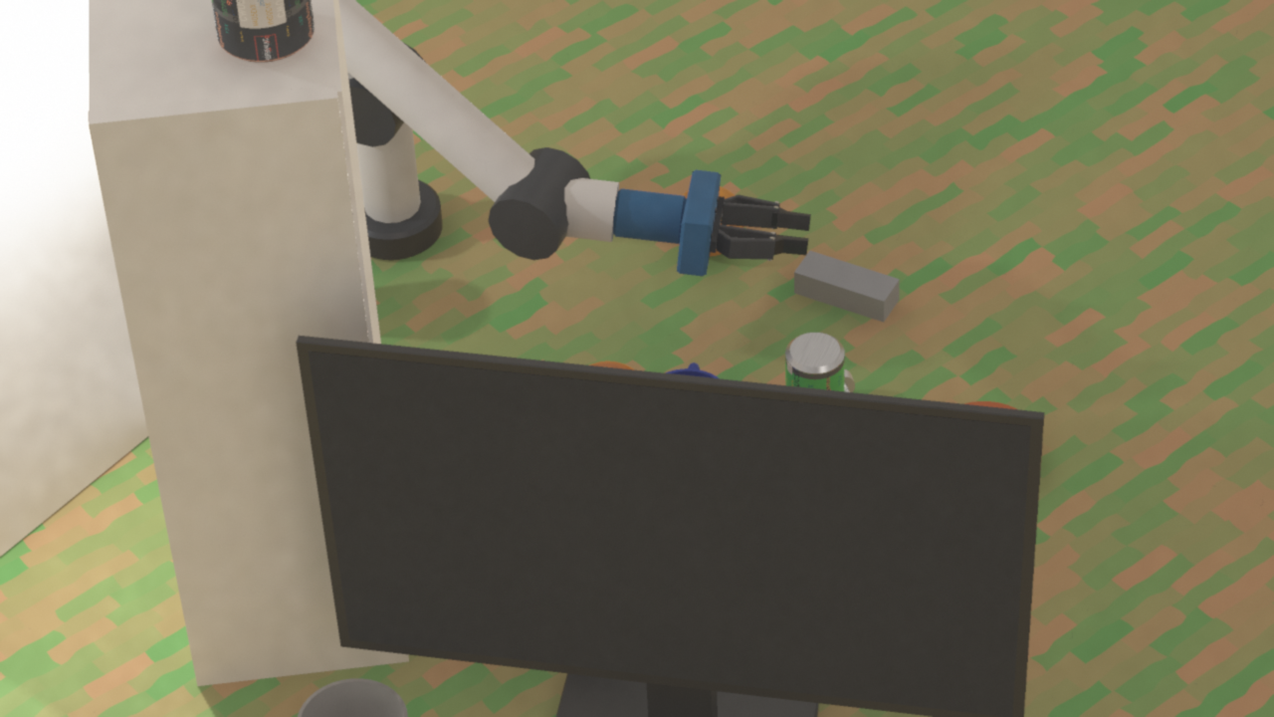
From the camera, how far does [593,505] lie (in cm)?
264.2

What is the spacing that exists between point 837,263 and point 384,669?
63.5 cm

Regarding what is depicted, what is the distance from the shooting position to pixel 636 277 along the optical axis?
3.271 metres

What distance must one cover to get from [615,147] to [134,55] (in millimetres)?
953

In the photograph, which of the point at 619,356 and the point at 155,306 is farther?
the point at 619,356

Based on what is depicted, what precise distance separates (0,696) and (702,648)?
63.4cm

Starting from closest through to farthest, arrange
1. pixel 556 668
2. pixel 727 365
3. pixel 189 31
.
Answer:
pixel 189 31 → pixel 556 668 → pixel 727 365

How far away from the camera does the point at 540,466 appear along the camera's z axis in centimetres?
262.2

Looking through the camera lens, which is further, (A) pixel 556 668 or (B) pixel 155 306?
(A) pixel 556 668

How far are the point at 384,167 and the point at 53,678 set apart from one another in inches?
24.45

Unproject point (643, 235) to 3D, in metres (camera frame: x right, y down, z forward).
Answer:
(0.006, -0.114, 3.102)

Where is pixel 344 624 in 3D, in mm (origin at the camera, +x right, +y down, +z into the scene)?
(-244, 223, 2802)

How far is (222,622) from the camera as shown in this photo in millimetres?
2860

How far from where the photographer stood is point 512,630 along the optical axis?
2.766m

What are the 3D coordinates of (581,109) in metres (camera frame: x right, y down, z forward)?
(-0.057, -0.258, 3.460)

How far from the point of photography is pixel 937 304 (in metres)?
3.228

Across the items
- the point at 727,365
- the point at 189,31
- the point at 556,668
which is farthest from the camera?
the point at 727,365

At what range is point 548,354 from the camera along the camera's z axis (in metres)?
3.197

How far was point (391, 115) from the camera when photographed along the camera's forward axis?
3166mm

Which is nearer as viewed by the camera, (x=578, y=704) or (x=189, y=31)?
(x=189, y=31)

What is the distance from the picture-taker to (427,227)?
3.289 meters

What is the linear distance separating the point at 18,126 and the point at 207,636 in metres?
0.462

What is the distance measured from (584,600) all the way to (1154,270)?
809 mm
